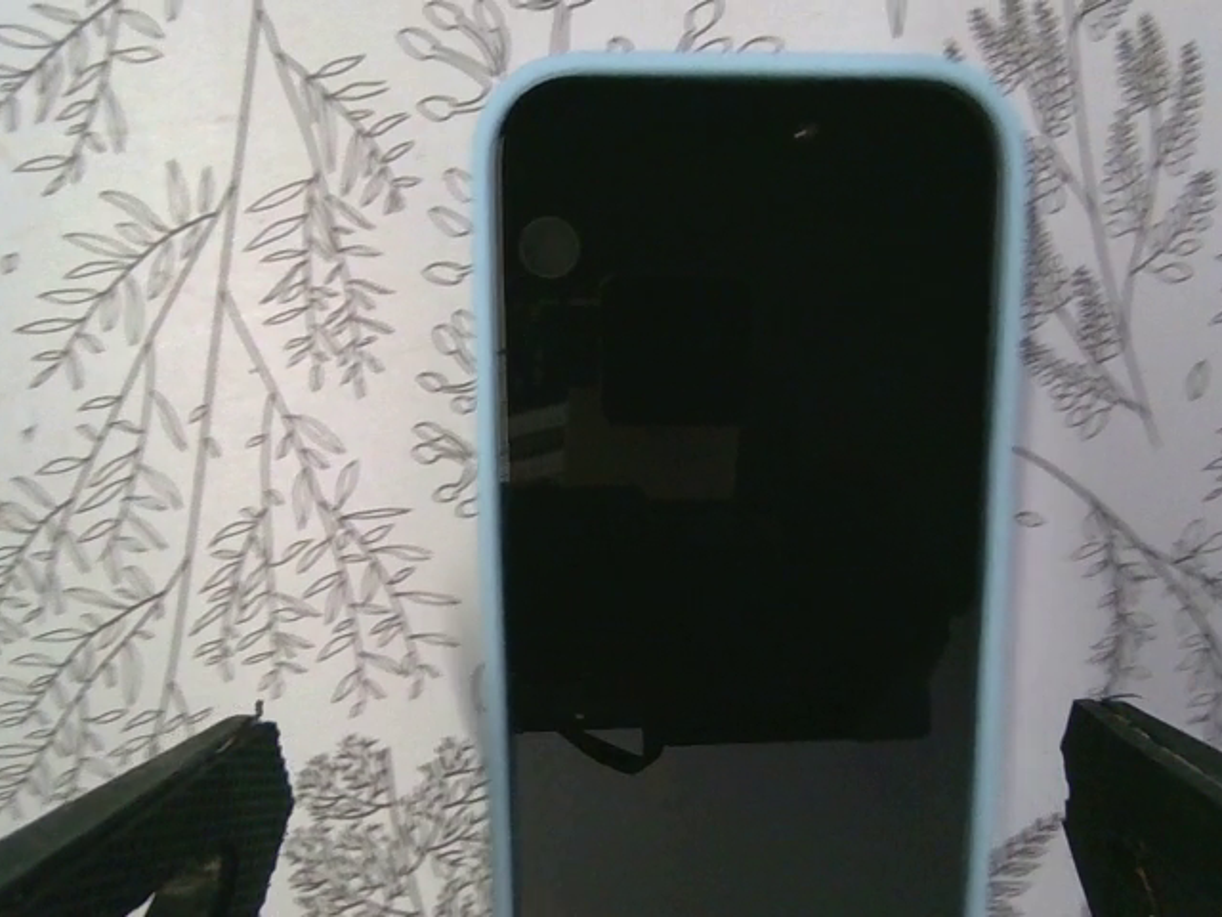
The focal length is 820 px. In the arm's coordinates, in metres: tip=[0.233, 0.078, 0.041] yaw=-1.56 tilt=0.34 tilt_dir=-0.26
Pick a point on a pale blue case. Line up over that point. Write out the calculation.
Pale blue case: pixel (573, 65)
Spot straight below the gripper: (664, 662)
Error right in the picture ~ -0.011 m
Error up in the picture ~ 0.087 m
Picture right, in the arm's axes = (cos(yaw), sin(yaw)) = (cos(-1.56), sin(-1.56)) = (0.011, -1.000)
Picture up, in the arm's axes = (-sin(yaw), cos(yaw)) = (1.000, 0.011)
Move = error right * picture right + error up * picture up = -0.011 * (0.011, -1.000) + 0.087 * (1.000, 0.011) = (0.087, 0.012) m
Target = tip + move = (0.233, 0.078) + (0.087, 0.012) = (0.320, 0.090) m
Length of the move = sqrt(0.087**2 + 0.012**2) = 0.088 m
Already lined up (within 0.02 m)? 0.088 >= 0.02, so no
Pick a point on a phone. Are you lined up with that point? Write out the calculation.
Phone: pixel (753, 220)
Spot straight below the gripper: (664, 662)
Error right in the picture ~ 0.014 m
Error up in the picture ~ 0.065 m
Picture right, in the arm's axes = (cos(yaw), sin(yaw)) = (cos(-1.56), sin(-1.56)) = (0.011, -1.000)
Picture up, in the arm's axes = (-sin(yaw), cos(yaw)) = (1.000, 0.011)
Move = error right * picture right + error up * picture up = 0.014 * (0.011, -1.000) + 0.065 * (1.000, 0.011) = (0.065, -0.013) m
Target = tip + move = (0.233, 0.078) + (0.065, -0.013) = (0.298, 0.065) m
Length of the move = sqrt(0.065**2 + (-0.013)**2) = 0.066 m
Lined up (within 0.02 m)? 0.066 >= 0.02, so no
